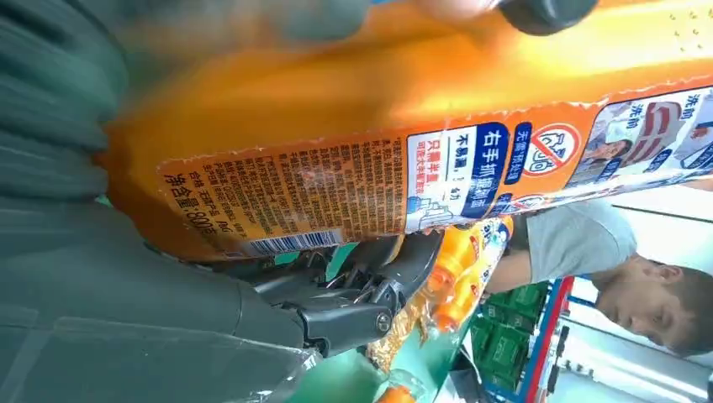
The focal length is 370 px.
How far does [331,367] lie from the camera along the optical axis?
0.432m

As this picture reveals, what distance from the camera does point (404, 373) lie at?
60.7 cm
